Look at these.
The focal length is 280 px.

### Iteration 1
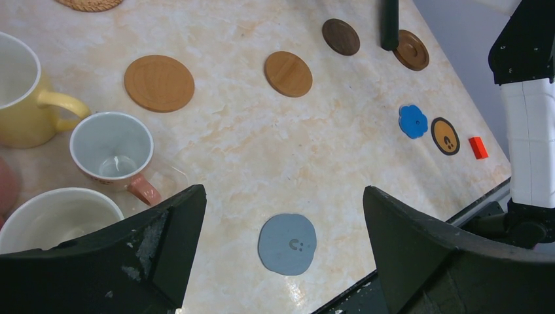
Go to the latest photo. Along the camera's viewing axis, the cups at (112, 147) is 12.6 inches out.

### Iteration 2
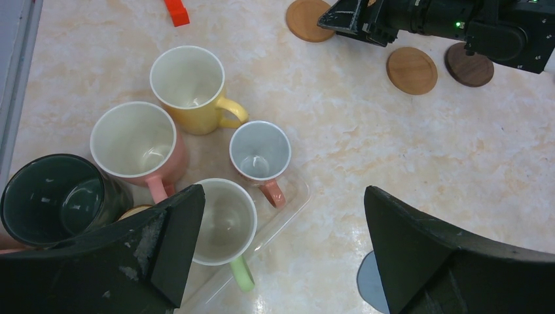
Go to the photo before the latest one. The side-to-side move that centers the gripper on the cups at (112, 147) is 7.6 inches to the left.

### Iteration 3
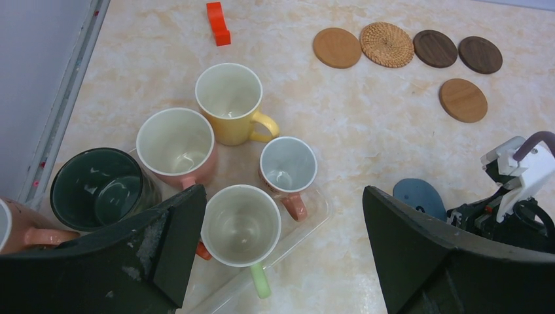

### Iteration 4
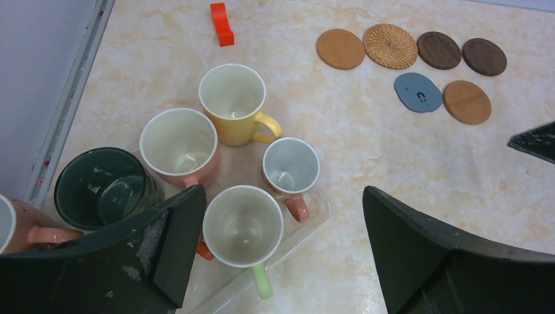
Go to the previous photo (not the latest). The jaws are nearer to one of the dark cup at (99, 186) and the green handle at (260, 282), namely the green handle.
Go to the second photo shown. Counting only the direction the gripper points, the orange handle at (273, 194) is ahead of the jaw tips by 3.6 inches.
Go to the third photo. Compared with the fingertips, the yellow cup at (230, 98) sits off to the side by 3.0 inches to the left.
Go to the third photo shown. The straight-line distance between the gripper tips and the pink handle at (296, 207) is 7.4 inches.
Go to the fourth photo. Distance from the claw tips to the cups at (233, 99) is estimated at 11.3 inches.
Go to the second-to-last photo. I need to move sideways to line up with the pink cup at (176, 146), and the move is 5.6 inches to the left.
